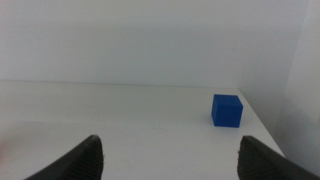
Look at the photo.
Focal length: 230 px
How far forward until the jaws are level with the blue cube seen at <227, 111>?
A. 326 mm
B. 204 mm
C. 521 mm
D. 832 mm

A

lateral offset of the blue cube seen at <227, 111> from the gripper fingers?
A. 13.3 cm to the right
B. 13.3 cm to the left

A

